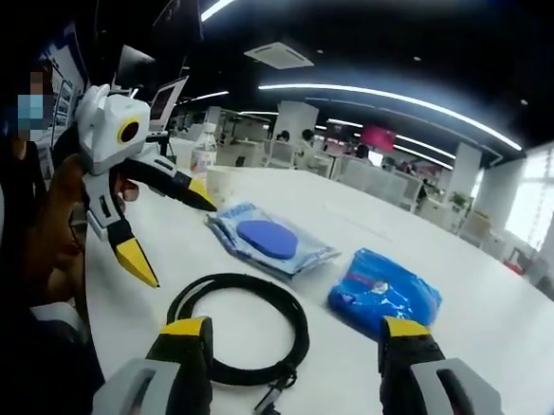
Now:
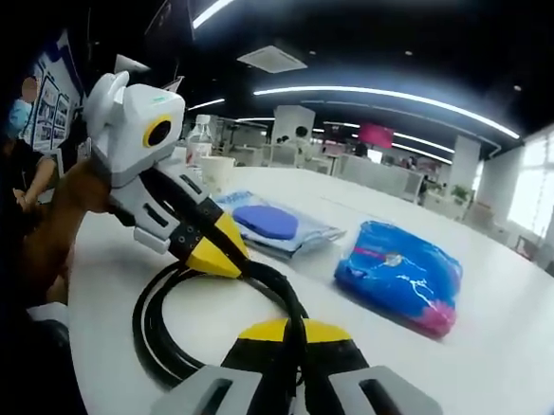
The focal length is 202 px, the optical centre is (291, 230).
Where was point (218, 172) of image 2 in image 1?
[224, 185]
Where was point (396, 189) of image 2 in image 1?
[394, 193]
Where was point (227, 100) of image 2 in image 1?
[231, 93]
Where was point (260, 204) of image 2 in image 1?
[262, 218]
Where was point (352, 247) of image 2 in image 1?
[345, 273]
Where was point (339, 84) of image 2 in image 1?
[344, 84]
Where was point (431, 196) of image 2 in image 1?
[429, 201]
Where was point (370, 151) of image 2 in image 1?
[371, 152]
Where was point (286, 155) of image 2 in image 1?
[286, 152]
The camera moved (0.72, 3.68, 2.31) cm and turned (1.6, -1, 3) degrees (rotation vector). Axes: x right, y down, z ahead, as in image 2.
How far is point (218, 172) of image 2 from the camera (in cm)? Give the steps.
Same point in image 1: (224, 185)
Lens distortion: too large to triangulate
Estimated depth ≈ 35.5 cm
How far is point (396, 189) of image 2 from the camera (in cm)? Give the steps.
Same point in image 1: (394, 193)
Lens distortion: too large to triangulate
Estimated depth ≈ 114.5 cm
